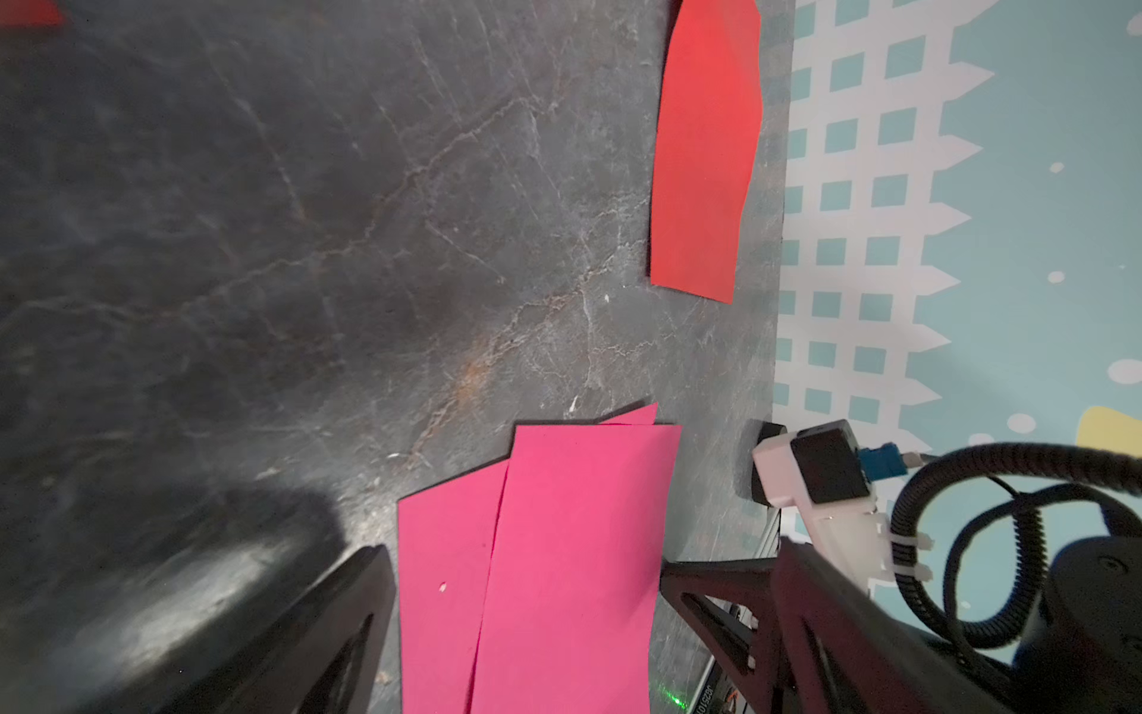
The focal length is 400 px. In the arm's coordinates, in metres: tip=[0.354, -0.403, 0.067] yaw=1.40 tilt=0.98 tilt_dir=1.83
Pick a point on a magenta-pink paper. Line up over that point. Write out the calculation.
Magenta-pink paper: pixel (577, 559)
Where the gripper would land: (450, 509)
Gap right in the picture ≈ 0.065 m
Gap up in the picture ≈ -0.049 m
Picture right, in the arm's axes = (cos(yaw), sin(yaw)) = (cos(1.40), sin(1.40)) = (0.170, 0.985)
Picture up, in the arm's axes = (-sin(yaw), cos(yaw)) = (-0.985, 0.170)
Move = gap right × picture right + gap up × picture up = 0.065 × (0.170, 0.985) + (-0.049) × (-0.985, 0.170) = (0.059, 0.056) m
Target = tip + move = (0.354, -0.403) + (0.059, 0.056) = (0.413, -0.347) m
Length of the move = √(0.059² + 0.056²) = 0.081 m
Lined up already (within 0.02 m)? 0.081 ≥ 0.02, so no
